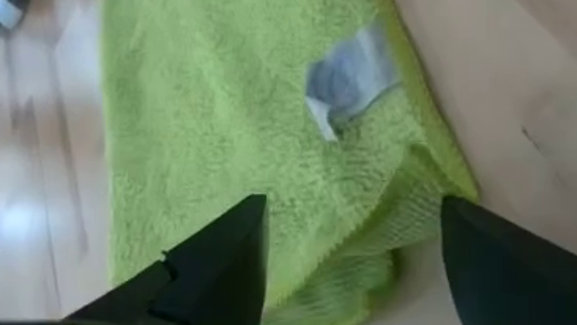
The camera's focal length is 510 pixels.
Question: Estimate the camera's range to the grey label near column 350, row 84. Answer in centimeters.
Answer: 14.6

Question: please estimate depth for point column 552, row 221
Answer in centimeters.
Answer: 10.7

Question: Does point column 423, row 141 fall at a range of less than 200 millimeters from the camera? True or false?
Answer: True

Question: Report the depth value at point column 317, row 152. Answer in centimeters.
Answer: 15.2

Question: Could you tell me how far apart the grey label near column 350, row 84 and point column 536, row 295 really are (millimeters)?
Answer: 89

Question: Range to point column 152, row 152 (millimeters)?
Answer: 228

